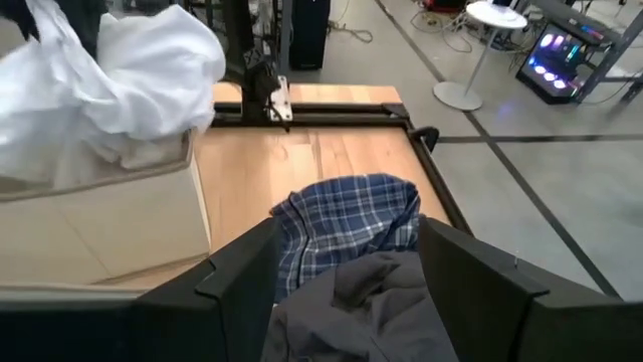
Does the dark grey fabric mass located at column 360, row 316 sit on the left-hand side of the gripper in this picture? No.
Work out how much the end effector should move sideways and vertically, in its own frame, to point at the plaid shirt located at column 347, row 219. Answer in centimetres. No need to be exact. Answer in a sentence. The in-plane displacement from the gripper axis to the plaid shirt located at column 347, row 219 amounts to 2 cm right and 16 cm down.
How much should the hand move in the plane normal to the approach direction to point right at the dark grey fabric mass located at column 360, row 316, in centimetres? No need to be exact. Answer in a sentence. To line the gripper up with the dark grey fabric mass located at column 360, row 316 in its own frame, it should move 3 cm right and 21 cm down.
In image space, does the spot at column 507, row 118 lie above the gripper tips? Yes.
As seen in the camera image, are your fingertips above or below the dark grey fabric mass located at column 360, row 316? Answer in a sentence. In the camera image, the fingertips are above the dark grey fabric mass located at column 360, row 316.
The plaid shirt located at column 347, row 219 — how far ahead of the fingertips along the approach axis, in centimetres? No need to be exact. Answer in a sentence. For the fingertips to be even with the plaid shirt located at column 347, row 219, the arm must advance 32 cm.
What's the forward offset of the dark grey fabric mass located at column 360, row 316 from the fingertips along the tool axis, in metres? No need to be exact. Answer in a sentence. Only counting the approach direction, the dark grey fabric mass located at column 360, row 316 is forward of the fingertip plane by 0.19 m.
